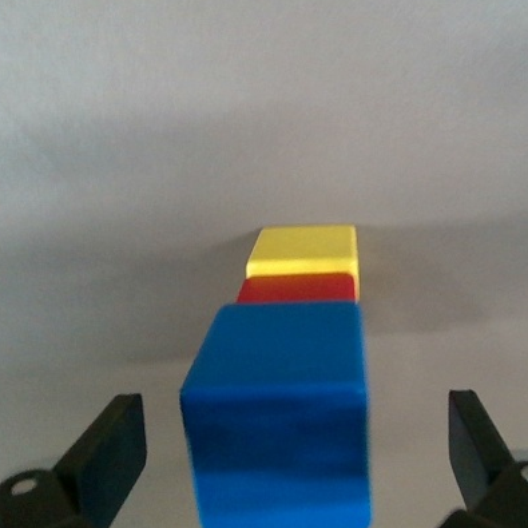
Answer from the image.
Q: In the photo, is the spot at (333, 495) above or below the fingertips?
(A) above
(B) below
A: B
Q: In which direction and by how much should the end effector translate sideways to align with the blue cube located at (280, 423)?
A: 3 mm to the left
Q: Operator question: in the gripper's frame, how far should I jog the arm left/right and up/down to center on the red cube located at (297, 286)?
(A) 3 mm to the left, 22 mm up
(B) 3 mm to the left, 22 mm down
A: A
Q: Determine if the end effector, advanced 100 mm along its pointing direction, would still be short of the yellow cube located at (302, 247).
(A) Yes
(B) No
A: B
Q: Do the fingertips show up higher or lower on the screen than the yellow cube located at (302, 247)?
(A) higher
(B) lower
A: B
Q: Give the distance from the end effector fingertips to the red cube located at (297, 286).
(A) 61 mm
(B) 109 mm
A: A
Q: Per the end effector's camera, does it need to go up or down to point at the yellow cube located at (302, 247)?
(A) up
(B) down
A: A
